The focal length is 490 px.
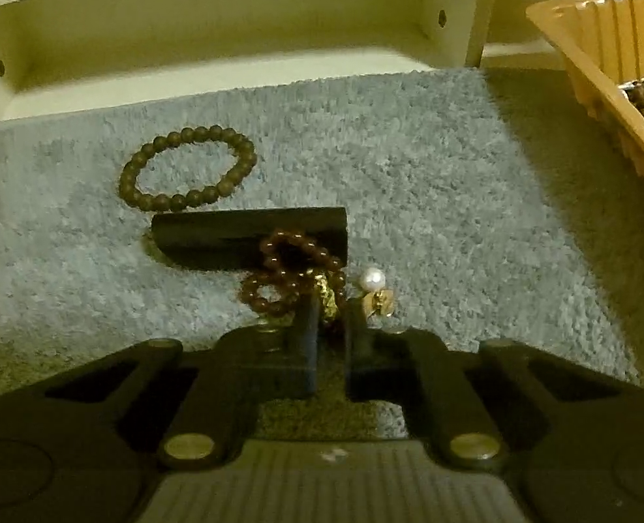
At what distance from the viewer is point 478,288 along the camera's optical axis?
186mm

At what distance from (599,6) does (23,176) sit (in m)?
0.359

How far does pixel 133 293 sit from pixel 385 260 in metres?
0.102

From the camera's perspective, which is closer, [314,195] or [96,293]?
[96,293]

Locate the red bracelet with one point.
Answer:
(291, 275)

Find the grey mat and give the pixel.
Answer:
(477, 180)

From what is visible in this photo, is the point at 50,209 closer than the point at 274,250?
No

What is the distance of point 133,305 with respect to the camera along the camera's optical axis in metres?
0.180

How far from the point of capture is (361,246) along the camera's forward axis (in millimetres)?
200

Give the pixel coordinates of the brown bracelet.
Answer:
(186, 167)

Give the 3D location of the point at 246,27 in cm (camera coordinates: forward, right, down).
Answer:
(32.6, -5.7, -17.0)

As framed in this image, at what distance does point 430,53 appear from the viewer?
313 mm

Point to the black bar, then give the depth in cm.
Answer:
[248,233], 17.7 cm

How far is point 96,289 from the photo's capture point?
0.183 m

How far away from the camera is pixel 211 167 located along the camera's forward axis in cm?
22.9

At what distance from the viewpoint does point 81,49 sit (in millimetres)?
313

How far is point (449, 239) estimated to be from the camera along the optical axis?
20.2cm

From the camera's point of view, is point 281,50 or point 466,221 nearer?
point 466,221

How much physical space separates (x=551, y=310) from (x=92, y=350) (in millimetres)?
176

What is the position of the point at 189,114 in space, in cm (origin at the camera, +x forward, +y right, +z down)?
(25.7, -7.5, -8.1)

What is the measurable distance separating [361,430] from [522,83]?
239 millimetres
